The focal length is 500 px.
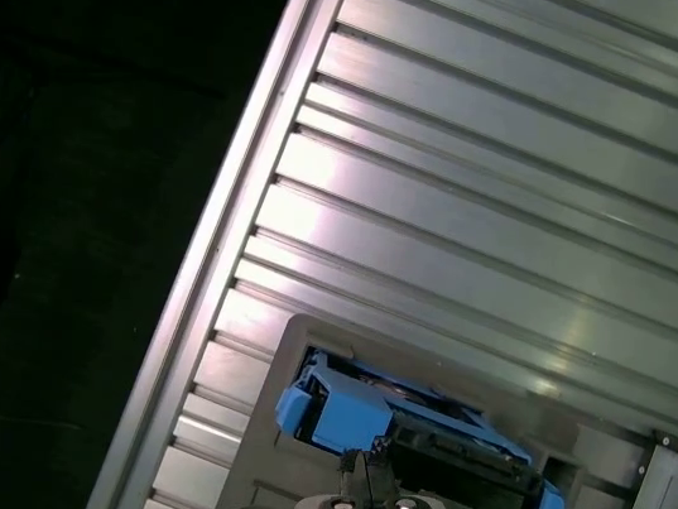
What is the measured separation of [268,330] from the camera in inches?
13.79

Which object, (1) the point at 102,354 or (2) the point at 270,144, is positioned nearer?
(2) the point at 270,144

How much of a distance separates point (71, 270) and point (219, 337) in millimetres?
980

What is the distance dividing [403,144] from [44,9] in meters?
1.246

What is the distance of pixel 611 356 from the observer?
35.2 cm

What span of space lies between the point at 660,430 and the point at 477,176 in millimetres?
223

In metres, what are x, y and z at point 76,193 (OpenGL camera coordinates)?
(-0.624, 0.144, -1.179)

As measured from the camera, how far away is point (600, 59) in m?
0.363

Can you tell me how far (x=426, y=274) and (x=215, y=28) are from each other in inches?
42.17

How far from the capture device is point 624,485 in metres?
0.346

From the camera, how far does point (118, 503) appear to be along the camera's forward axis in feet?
1.117

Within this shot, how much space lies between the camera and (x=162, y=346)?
0.347 m

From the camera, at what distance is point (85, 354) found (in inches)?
45.26

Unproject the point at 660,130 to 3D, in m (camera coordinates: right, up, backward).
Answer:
(0.232, 0.089, -0.361)

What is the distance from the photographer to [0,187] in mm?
1178

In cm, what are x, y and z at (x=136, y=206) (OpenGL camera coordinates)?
(-47.7, 11.3, -117.6)

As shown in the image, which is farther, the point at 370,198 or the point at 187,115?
the point at 187,115

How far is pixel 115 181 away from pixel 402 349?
40.89 inches

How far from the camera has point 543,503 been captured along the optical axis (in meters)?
0.189

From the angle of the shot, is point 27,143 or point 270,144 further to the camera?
point 27,143

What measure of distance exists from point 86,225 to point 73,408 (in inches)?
16.94
